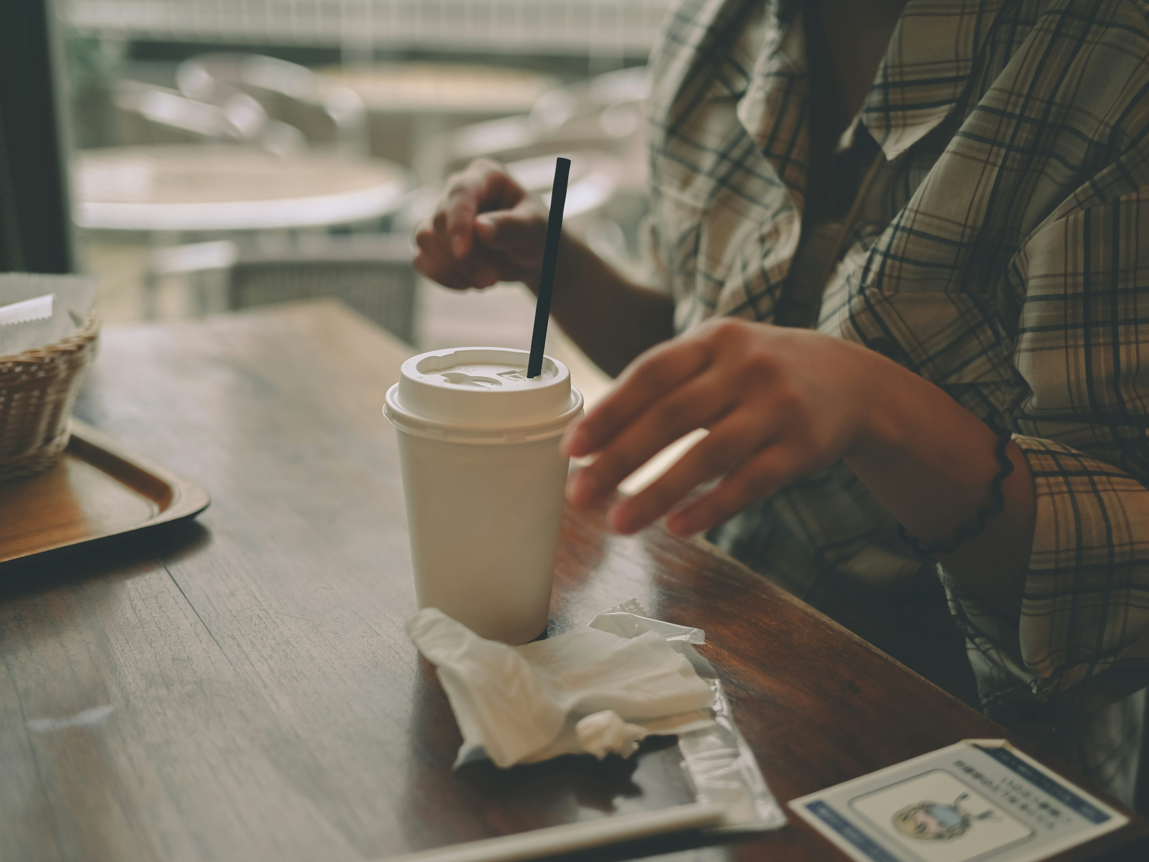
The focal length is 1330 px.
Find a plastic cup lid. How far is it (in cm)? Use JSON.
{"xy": [481, 394], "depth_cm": 62.2}
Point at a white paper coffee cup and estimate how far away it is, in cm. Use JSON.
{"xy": [484, 482], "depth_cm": 64.0}
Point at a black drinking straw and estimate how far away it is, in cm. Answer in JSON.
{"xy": [548, 268], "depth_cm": 66.1}
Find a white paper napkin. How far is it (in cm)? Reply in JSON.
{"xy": [561, 692], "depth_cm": 62.9}
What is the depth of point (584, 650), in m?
0.664
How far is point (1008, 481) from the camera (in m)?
0.713
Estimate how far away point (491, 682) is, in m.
0.605
